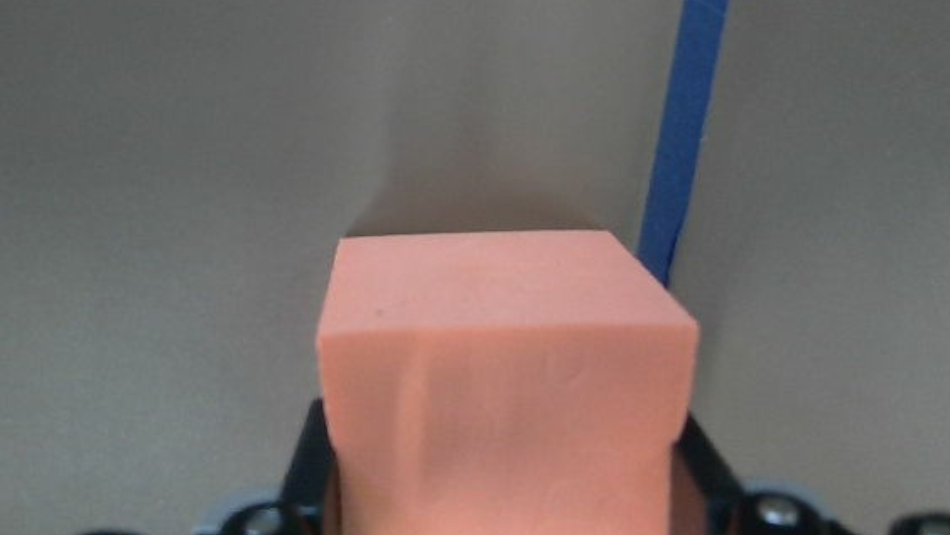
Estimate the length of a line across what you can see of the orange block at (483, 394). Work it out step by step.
Physical size: about 6.0 cm
Endpoints: (324, 394), (689, 394)
Apparent size = 689 - 324 = 365 px
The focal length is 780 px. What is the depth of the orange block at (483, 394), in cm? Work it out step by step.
Distance from the camera = focal length * physical size / apparent size = 780 * 6.0 / 365 = 12.8 cm
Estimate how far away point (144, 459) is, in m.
0.194
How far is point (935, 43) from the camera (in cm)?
17.6
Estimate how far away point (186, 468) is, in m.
0.194
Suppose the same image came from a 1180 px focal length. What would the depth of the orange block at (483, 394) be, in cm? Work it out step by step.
Distance from the camera = focal length * physical size / apparent size = 1180 * 6.0 / 365 = 19.4 cm
